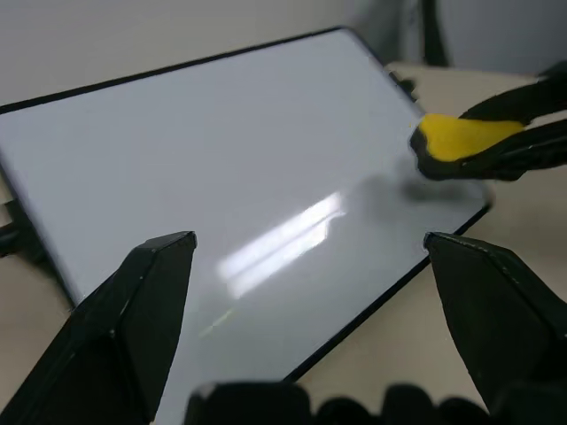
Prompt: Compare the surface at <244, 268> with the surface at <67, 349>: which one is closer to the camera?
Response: The surface at <67, 349>

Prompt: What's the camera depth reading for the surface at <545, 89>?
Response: Roughly 20 cm

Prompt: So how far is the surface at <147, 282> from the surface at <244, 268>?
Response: Roughly 12 cm

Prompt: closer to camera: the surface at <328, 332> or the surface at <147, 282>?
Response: The surface at <147, 282>

